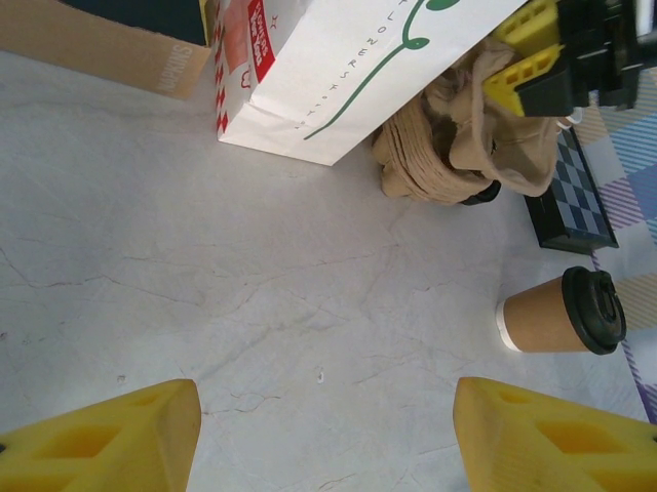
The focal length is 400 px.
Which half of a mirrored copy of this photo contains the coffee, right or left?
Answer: Left
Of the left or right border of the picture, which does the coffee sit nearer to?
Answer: Right
